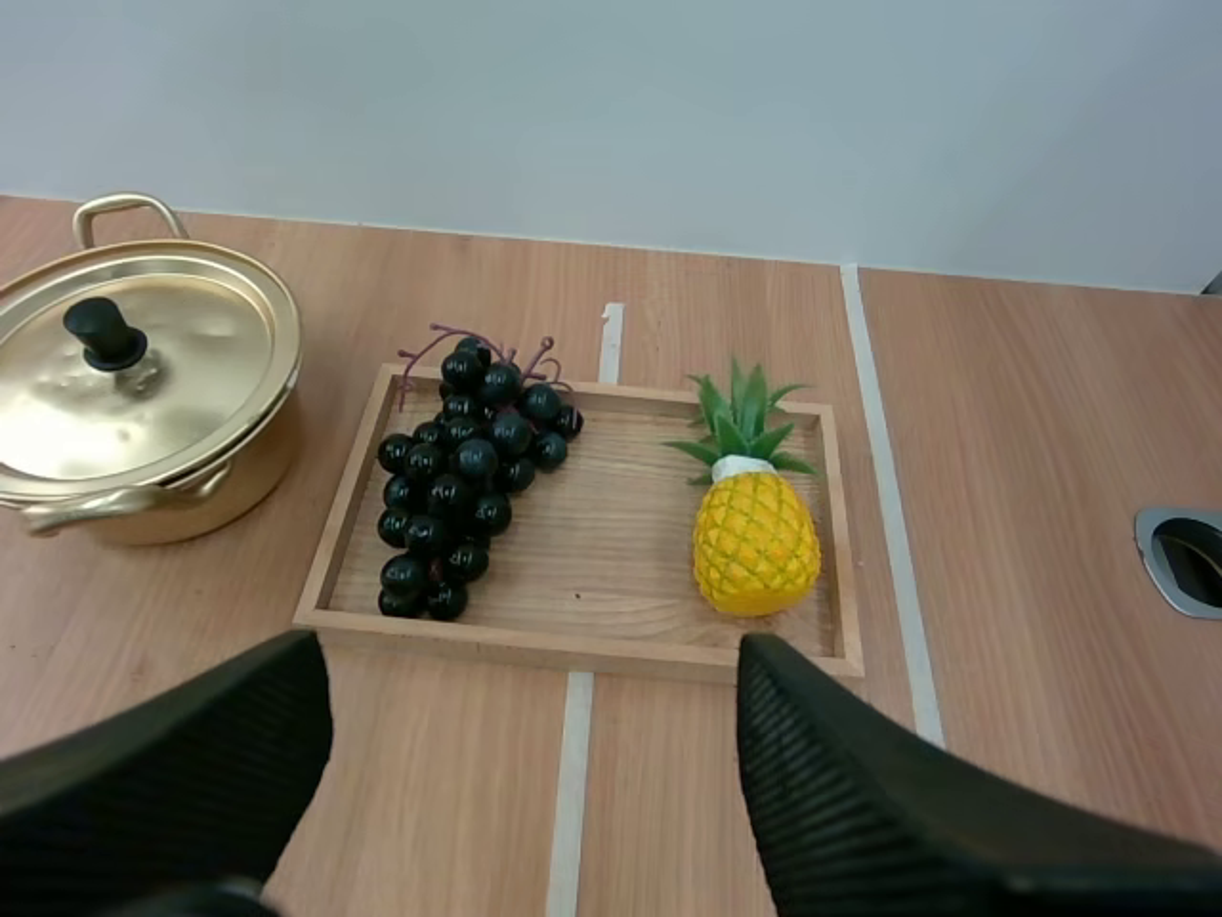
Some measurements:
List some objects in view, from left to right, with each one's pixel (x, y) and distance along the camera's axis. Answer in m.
- gold metal pot: [147, 388], 0.345 m
- black grape bunch: [499, 423], 0.371 m
- wooden tray: [592, 568], 0.378 m
- yellow toy pineapple: [757, 553], 0.325 m

